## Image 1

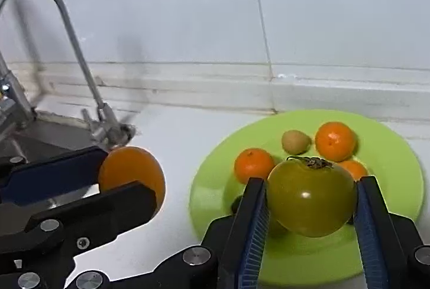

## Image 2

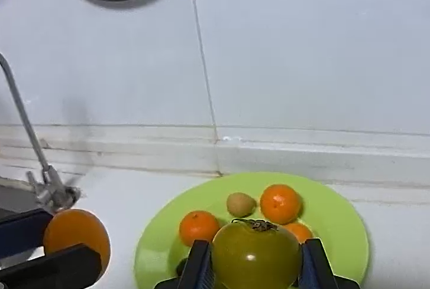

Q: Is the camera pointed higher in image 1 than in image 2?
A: no
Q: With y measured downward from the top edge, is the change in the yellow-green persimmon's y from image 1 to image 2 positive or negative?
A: positive
